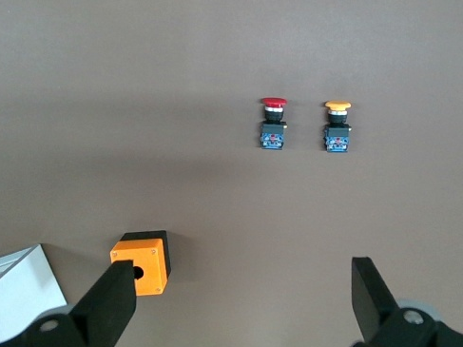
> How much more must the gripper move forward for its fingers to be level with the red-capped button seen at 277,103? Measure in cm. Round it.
about 40 cm
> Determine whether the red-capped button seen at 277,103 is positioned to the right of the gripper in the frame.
yes
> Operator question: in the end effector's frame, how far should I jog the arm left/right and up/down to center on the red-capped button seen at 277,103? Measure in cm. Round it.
right by 3 cm, up by 6 cm
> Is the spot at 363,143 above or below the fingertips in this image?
above
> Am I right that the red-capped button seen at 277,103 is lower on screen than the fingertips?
no
